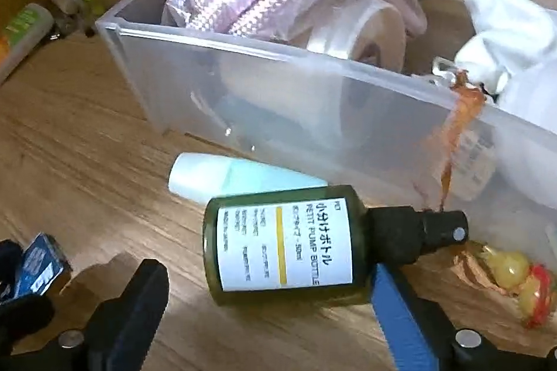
Turned a quarter turn clockwise, would the white label @ x=294, y=245 sit above the pale mint tube @ x=199, y=179 in the picture?
[A] no [B] yes
Answer: A
If a ripple spread out evenly in all directions from the camera, which object would it pass second, the white label @ x=294, y=245 or the pale mint tube @ x=199, y=179?
[A] the pale mint tube [B] the white label
Answer: A
If a photographer sorted just the pale mint tube @ x=199, y=179 and the white label @ x=294, y=245 into near and far layers, would the pale mint tube @ x=199, y=179 go in the background or the foreground?
[A] the foreground [B] the background
Answer: B
